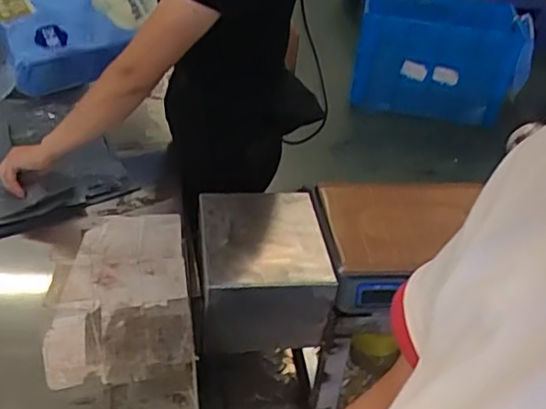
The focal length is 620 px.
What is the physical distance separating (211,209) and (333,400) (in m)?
0.415

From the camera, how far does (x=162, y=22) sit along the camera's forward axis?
3.263ft

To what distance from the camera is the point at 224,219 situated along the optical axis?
1.061m

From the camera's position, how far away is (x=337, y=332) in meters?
1.021

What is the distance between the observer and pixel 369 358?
4.388 feet

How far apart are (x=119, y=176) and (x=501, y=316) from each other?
1.055 meters

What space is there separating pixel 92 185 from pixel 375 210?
21.33 inches

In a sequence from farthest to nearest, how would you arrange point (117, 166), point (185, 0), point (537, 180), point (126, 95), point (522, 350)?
point (117, 166) > point (126, 95) > point (185, 0) > point (537, 180) > point (522, 350)

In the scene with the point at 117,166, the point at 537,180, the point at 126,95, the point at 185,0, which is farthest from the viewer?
the point at 117,166

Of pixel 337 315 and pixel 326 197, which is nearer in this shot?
pixel 337 315

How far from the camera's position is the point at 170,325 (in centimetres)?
95.9

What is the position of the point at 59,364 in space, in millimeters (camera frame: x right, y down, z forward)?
(-301, 225, 867)

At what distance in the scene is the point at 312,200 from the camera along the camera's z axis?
1.124 meters

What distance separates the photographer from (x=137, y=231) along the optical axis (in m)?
1.132

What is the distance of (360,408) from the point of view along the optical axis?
0.520 m

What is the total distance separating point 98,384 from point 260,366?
0.483 m

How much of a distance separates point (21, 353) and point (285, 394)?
91.9 cm

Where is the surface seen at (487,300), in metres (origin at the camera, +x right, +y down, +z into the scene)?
(0.102, 0.046, 0.299)

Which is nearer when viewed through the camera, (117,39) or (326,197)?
(326,197)

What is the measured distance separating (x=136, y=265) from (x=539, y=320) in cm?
86.9

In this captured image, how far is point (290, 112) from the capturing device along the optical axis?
1.423 metres

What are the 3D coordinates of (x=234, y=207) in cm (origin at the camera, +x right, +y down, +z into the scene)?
(-6.7, 0.5, 108.6)

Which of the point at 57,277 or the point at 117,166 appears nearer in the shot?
the point at 57,277
